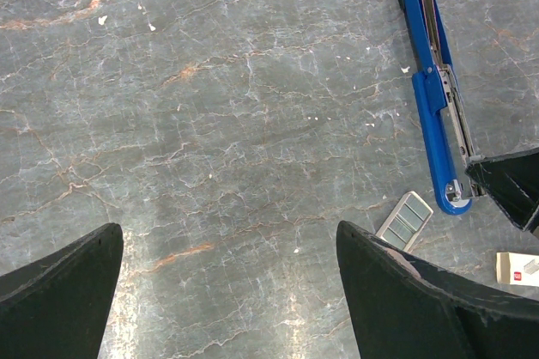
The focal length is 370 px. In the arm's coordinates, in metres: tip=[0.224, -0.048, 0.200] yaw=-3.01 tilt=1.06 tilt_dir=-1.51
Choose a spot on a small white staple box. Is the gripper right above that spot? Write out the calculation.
Small white staple box: pixel (523, 269)
Going straight down, the gripper lands at: (201, 241)
Error right in the image ~ 0.315 m
Error up in the image ~ -0.029 m
Image right, in the arm's axes = (cos(yaw), sin(yaw)) = (cos(-3.01), sin(-3.01)) = (-0.991, -0.131)
Image up, in the arm's axes = (-sin(yaw), cos(yaw)) = (0.131, -0.991)
Move = error right * image right + error up * image up = 0.315 * (-0.991, -0.131) + (-0.029) * (0.131, -0.991) = (-0.316, -0.013) m
New position = tip + move = (0.224, -0.048) + (-0.316, -0.013) = (-0.092, -0.061) m
Distance to move = sqrt((-0.316)**2 + (-0.013)**2) = 0.316 m
Lined up (within 0.02 m)? 0.316 >= 0.02, so no
